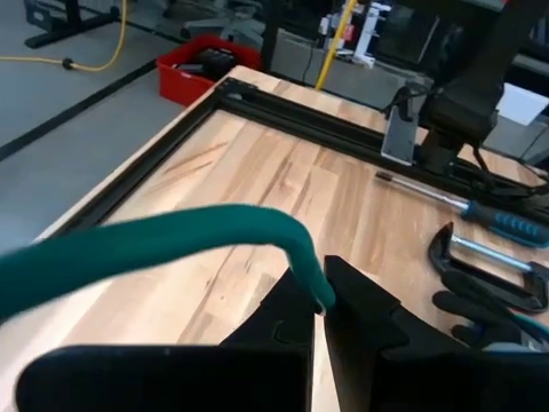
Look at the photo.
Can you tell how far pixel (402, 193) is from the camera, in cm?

56 centimeters

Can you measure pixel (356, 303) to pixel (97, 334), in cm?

32 centimeters

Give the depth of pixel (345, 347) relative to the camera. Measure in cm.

8 centimeters

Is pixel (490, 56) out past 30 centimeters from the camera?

Yes

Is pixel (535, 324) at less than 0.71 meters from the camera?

Yes

